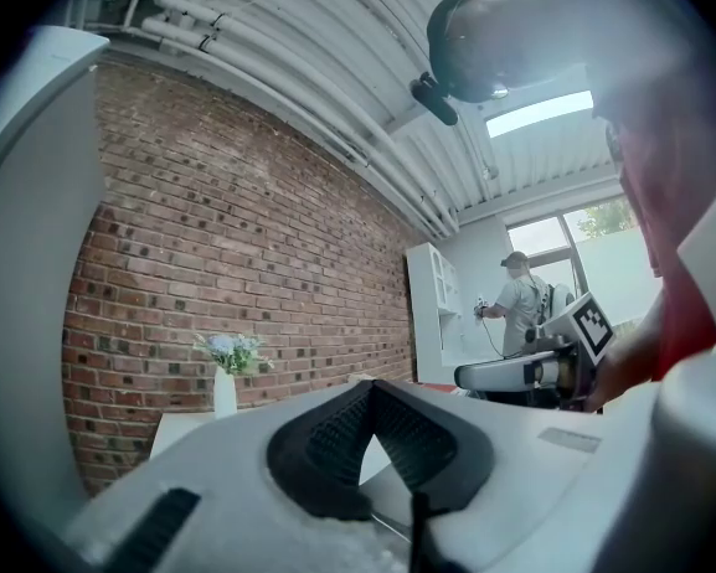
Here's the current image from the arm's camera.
Input: Pixel (x=437, y=153) — depth? Tell me briefly.
Output: Depth: 1.73 m.
Input: Is the camera closer to pixel (x=350, y=132) than to pixel (x=518, y=210)?
Output: yes
Input: camera to pixel (x=344, y=305) distance pls
Answer in a sentence.
Output: I'd estimate 1.20 m.
Input: Along the camera's optical axis, how much farther is pixel (x=356, y=177) than pixel (x=349, y=266)? Tell me briefly.
Output: Estimated 0.33 m.
Input: What depth would a depth sensor at the camera report for pixel (x=398, y=267)? Tell me briefly.
Output: Roughly 1.85 m.
Input: Distance of pixel (x=344, y=305) relative to pixel (x=356, y=177)? Tell me briefly.
Output: Around 1.24 m.
